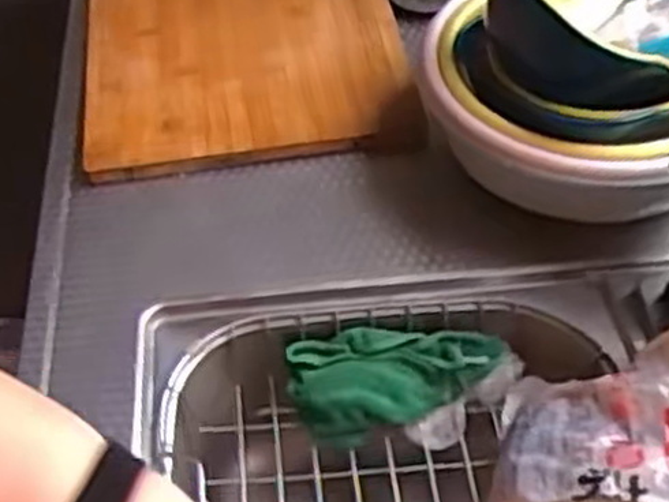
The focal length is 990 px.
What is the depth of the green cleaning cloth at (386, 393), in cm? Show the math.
Edges: (292, 403), (511, 351)
Real span: about 16.3 cm
Apparent span = sqrt((511 - 292)^2 + (403 - 351)^2) = 225 px
Distance = focal length * real span / apparent span = 990 * 16.3 / 225 = 71.7 cm
